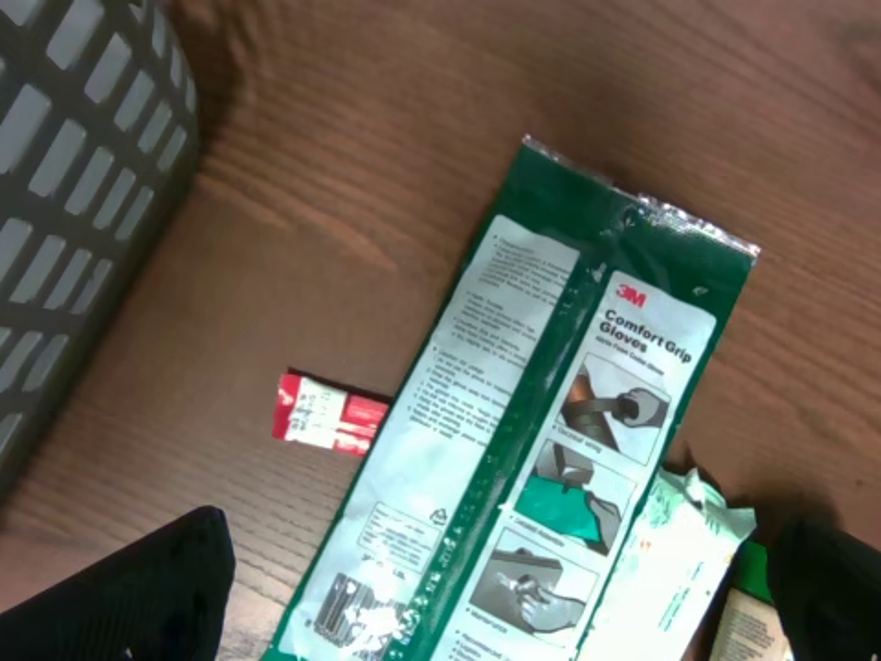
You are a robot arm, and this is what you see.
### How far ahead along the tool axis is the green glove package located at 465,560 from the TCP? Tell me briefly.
136 millimeters from the fingertips.

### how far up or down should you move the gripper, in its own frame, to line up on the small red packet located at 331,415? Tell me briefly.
It's 100 millimeters down in the gripper's frame.

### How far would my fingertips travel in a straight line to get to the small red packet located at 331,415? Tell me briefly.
225 millimeters from the fingertips.

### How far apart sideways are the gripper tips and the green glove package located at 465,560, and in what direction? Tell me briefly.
Maybe 14 millimeters left.

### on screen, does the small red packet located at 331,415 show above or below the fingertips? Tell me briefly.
In the image, the small red packet located at 331,415 is above the fingertips.

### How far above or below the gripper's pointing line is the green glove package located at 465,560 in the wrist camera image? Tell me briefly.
Go 151 millimeters down.

